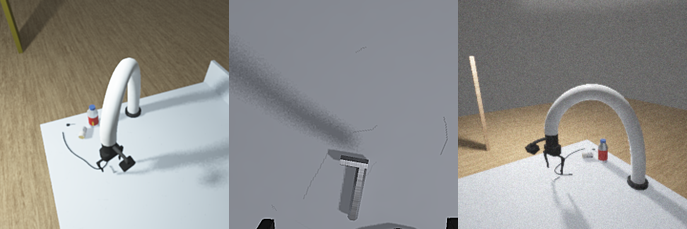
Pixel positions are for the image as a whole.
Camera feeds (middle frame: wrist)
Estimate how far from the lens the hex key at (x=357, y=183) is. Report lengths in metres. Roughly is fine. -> Approx. 0.20 metres
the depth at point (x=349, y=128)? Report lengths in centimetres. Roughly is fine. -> Approx. 20 centimetres
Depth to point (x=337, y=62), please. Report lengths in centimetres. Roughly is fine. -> Approx. 19 centimetres
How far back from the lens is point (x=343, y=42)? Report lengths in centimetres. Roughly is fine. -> Approx. 19 centimetres
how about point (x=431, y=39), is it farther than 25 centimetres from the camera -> Nope
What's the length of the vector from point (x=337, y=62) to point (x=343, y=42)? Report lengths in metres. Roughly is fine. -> Approx. 0.01 metres
